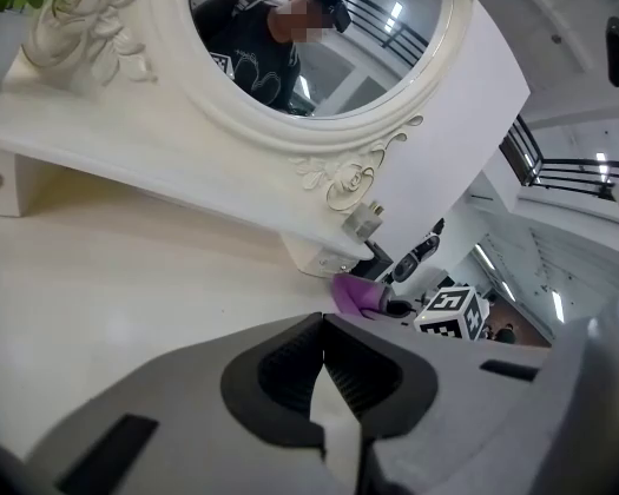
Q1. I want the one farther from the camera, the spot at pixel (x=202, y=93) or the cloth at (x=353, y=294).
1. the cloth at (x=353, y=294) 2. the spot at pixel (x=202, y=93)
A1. 1

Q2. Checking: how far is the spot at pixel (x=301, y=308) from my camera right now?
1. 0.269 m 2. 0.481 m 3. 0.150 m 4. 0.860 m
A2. 1

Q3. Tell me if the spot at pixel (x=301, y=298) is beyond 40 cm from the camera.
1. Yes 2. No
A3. 2

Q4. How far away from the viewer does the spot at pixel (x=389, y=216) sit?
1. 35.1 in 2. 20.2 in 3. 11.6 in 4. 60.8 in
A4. 2

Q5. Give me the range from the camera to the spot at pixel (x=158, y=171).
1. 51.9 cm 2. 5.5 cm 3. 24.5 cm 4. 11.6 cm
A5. 4

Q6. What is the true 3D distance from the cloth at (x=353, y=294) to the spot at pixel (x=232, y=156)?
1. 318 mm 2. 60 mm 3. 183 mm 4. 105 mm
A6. 1

